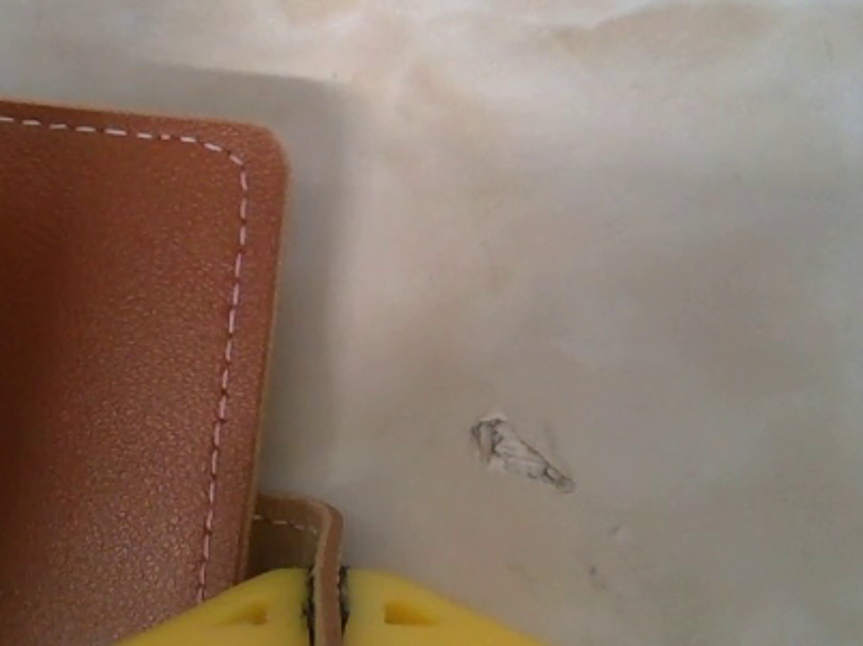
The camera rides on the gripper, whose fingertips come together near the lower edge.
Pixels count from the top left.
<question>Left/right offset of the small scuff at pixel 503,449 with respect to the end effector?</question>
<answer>Right: 0.019 meters.</answer>
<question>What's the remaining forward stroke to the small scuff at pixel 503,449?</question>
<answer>0.007 meters.</answer>
